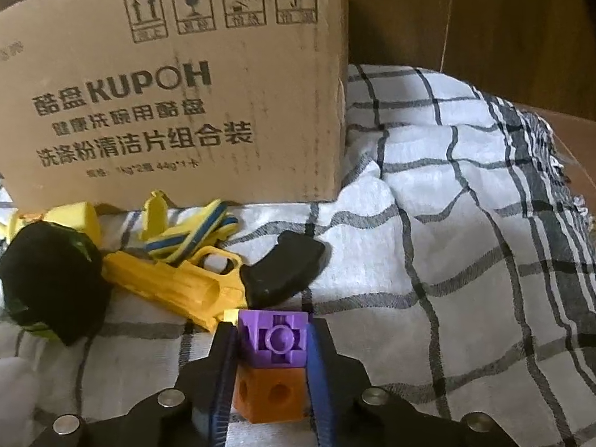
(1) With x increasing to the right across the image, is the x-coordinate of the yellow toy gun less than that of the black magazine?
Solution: yes
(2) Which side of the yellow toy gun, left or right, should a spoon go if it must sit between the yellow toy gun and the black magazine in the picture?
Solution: right
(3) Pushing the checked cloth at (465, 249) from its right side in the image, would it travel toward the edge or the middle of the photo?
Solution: the middle
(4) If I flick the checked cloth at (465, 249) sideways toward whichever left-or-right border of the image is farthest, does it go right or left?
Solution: left
